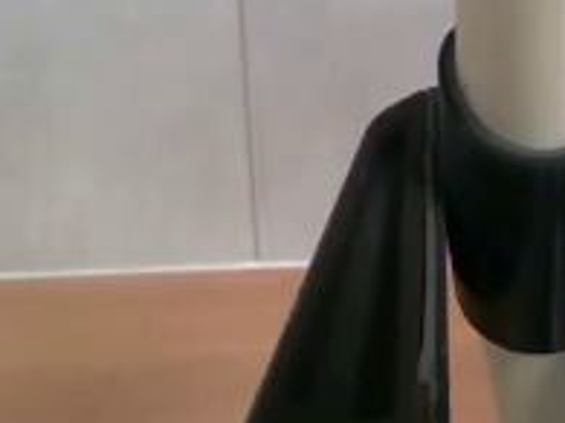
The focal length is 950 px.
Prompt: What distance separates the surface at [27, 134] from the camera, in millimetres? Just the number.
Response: 695

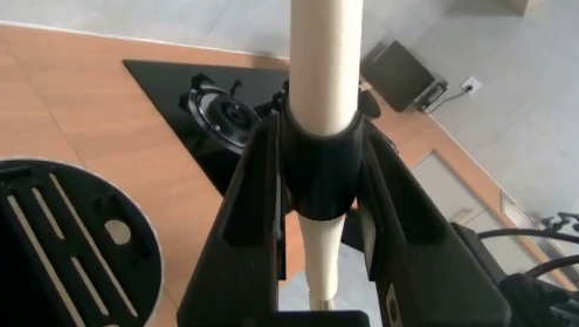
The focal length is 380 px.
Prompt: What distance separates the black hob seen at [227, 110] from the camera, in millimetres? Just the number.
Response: 741

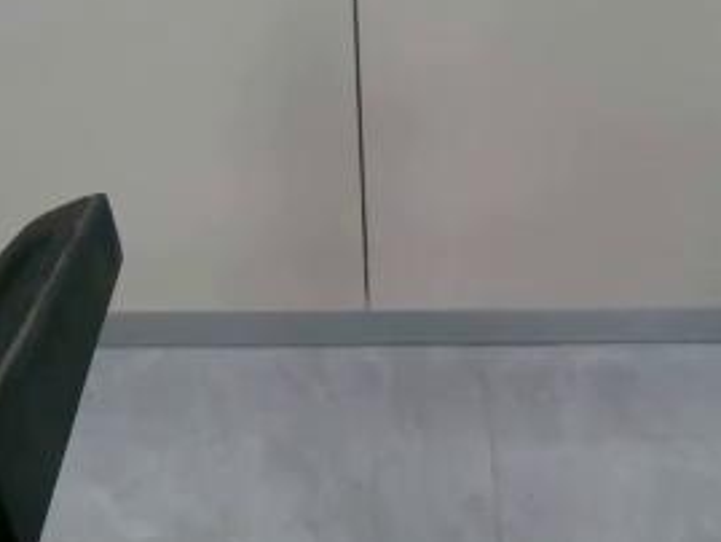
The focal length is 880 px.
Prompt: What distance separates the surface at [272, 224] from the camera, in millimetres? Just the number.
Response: 822

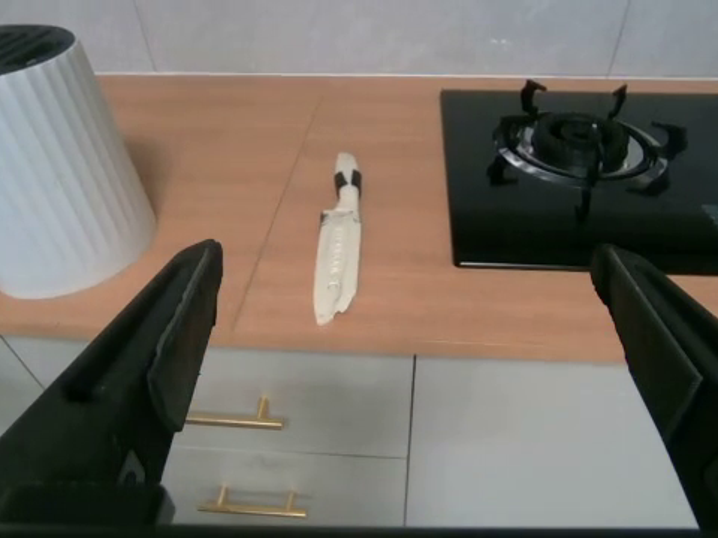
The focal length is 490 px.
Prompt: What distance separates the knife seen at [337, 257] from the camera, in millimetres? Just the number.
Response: 464

